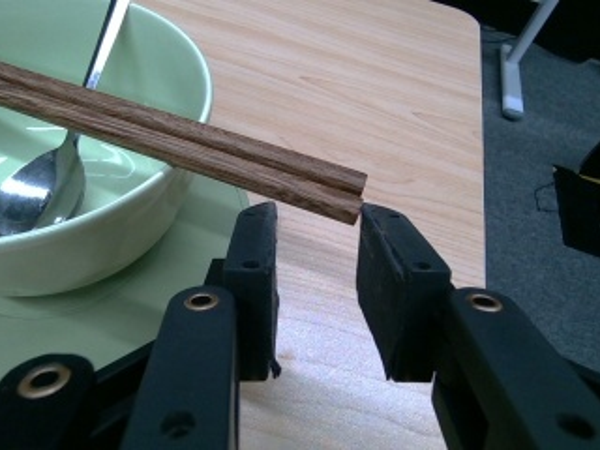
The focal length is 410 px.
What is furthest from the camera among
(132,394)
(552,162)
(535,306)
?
(552,162)

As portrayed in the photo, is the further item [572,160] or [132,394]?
[572,160]

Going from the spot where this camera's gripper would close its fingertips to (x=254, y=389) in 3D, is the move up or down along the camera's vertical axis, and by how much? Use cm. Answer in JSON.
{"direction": "down", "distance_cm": 5.2}

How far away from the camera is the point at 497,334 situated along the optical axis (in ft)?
0.205

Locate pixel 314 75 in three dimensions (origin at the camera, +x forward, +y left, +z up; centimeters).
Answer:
(26.8, -0.9, 9.8)

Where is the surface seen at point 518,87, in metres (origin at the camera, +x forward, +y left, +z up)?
(1.490, -0.785, 0.497)

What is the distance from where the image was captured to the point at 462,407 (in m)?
0.068

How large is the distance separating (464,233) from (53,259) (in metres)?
0.180

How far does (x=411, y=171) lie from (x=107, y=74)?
159 millimetres

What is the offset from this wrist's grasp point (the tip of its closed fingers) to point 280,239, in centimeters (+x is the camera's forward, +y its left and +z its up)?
(7.3, 1.4, 0.0)

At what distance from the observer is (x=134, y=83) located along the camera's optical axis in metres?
0.170

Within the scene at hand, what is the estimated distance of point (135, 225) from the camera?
11.3 centimetres

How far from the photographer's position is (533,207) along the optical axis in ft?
3.866

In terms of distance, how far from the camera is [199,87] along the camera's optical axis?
14.0cm

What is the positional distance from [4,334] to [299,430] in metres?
0.107

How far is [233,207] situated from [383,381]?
0.318 ft

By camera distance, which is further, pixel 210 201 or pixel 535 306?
pixel 535 306

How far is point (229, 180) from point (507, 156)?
1.395 meters

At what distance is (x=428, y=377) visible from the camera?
3.20 inches

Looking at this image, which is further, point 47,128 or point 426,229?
point 426,229

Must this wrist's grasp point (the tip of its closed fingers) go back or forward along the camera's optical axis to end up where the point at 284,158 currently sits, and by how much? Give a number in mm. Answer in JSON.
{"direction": "back", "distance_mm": 24}

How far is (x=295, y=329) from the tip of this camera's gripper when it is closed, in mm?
60

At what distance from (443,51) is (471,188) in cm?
14.4

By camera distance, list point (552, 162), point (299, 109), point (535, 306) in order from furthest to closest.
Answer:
point (552, 162) → point (535, 306) → point (299, 109)

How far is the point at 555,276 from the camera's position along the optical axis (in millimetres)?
1043

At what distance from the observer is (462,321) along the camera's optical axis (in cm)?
6.6

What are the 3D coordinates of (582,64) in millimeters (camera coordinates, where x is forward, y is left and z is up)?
(1767, -1198, 682)
